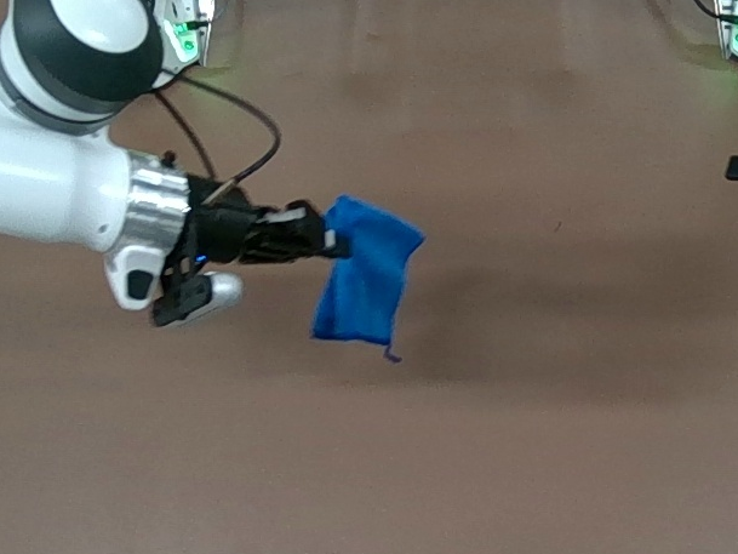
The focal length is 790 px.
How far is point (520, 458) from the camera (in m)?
1.08
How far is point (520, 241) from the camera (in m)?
1.19
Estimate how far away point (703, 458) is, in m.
1.07
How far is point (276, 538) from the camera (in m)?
1.05
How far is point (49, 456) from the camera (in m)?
1.10
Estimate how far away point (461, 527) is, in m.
1.05
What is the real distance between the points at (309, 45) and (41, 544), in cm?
87.0
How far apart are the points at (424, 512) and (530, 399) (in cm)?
21.3
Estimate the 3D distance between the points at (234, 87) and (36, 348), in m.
0.51
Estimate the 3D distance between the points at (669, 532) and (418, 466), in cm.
34.4
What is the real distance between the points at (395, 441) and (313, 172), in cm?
45.2
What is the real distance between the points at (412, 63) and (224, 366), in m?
0.58
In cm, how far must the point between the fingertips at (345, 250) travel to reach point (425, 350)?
32.9
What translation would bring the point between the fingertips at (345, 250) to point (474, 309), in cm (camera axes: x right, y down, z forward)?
13.9, 5.3, 32.9
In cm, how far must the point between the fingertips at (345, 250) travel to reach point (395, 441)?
36.3
